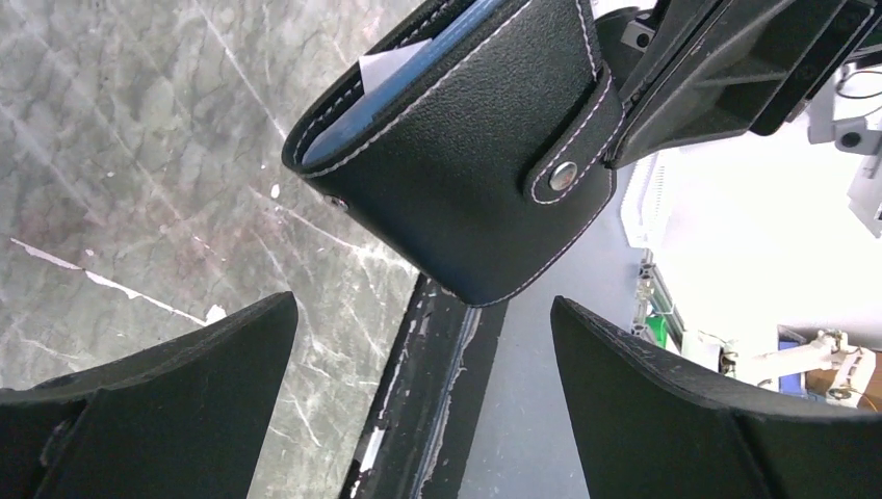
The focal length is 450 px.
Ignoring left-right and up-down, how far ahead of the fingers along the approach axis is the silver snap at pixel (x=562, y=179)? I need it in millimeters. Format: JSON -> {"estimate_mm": 22}
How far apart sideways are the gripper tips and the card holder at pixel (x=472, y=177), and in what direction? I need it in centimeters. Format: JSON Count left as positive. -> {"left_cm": -1.5}
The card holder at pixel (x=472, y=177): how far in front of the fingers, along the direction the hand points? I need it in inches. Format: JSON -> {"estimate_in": 0.4}
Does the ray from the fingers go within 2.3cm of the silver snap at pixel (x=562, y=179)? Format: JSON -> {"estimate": false}
